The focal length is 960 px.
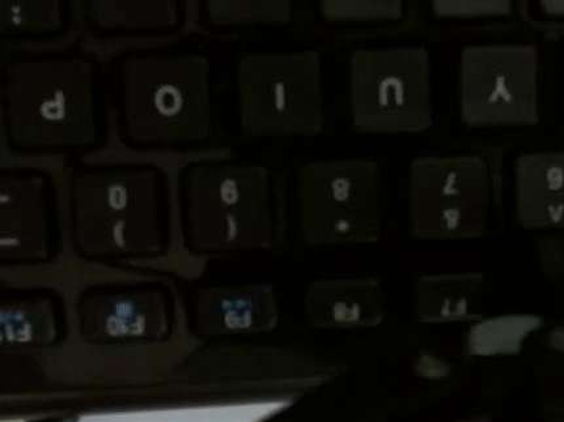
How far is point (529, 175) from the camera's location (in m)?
0.164

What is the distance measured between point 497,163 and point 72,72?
0.242 ft

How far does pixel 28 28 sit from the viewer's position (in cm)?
16.2

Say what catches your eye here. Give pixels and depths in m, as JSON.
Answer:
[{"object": "black computer keyboard", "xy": [377, 35], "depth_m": 0.163}]

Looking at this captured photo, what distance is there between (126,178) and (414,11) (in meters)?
0.057

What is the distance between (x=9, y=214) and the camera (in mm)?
167

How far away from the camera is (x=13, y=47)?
16.5 cm

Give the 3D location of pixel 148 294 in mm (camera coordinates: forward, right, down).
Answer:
(169, -23, 14)

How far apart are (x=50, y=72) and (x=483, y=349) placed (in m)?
0.084

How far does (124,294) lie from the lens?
0.169 meters

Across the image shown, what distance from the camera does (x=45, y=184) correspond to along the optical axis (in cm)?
16.7

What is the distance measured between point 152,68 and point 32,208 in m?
0.031

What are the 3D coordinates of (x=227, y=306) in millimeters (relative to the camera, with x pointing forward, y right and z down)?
(169, -9, 17)

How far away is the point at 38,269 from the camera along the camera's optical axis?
170 millimetres

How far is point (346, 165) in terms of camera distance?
165 mm
